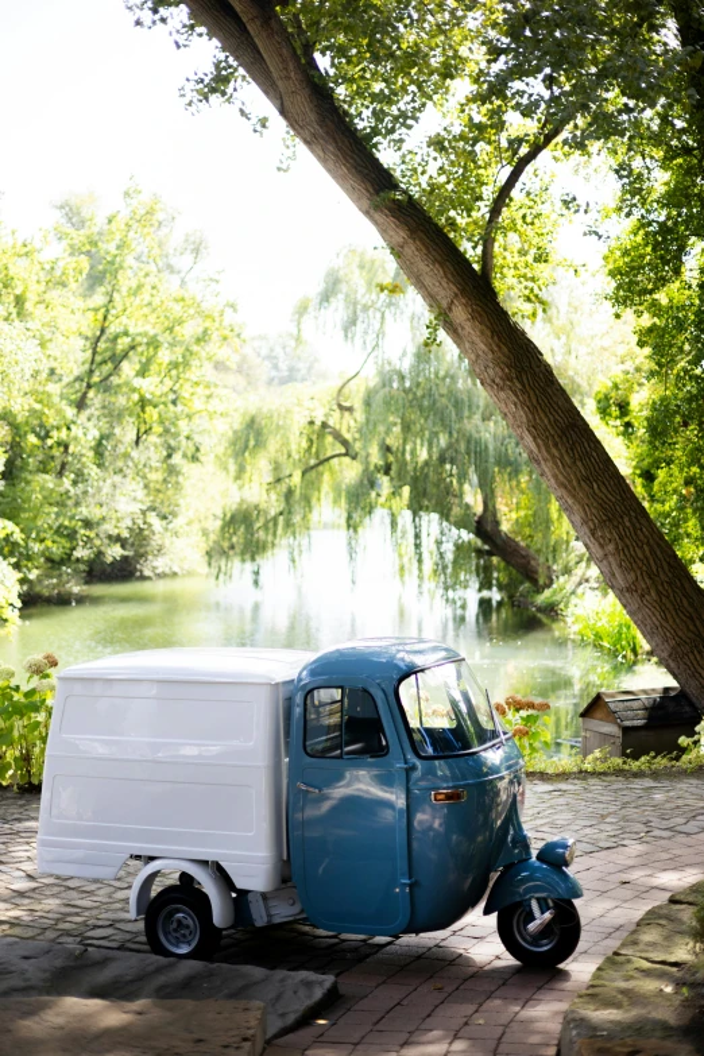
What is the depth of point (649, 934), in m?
4.820
